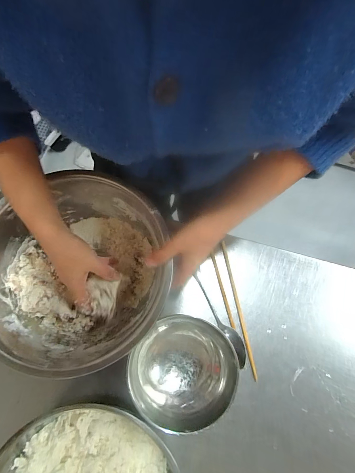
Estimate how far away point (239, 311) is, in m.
0.43
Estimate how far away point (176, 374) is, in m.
0.35
